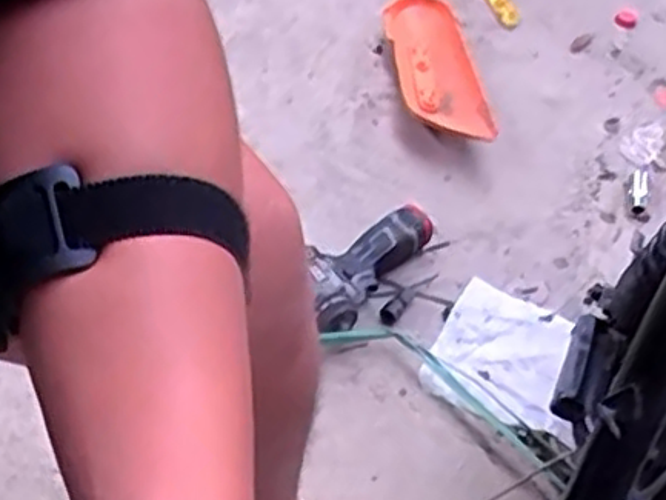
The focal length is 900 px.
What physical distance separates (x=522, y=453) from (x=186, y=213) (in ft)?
2.287

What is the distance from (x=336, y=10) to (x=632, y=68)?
422mm

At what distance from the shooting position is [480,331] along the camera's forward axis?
39.58 inches

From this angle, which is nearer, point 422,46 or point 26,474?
point 26,474

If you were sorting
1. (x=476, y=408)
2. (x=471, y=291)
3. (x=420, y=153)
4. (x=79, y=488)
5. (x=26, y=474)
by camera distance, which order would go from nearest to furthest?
(x=79, y=488), (x=26, y=474), (x=476, y=408), (x=471, y=291), (x=420, y=153)

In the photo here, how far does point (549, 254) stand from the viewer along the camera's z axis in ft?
3.575

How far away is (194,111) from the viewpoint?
312mm

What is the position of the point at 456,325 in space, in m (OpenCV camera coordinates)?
(0.138, 0.085, 1.011)

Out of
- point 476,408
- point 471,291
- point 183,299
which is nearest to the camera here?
point 183,299

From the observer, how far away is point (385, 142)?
46.64 inches

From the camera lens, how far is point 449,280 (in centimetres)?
104.8

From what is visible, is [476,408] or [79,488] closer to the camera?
[79,488]

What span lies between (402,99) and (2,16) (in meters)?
0.919

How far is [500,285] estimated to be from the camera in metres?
1.044

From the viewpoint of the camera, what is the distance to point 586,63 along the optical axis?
1.283m

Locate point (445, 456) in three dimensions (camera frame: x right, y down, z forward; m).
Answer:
(0.115, 0.211, 0.915)

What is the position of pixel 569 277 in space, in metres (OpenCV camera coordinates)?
(0.281, 0.033, 1.073)

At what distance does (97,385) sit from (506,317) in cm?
80.5

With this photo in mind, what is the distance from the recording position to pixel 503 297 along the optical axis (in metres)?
1.028

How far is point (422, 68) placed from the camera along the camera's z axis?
49.20 inches

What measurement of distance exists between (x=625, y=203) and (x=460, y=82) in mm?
266

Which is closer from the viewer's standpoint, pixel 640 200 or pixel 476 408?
pixel 476 408

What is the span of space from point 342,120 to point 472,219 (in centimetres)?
24.3
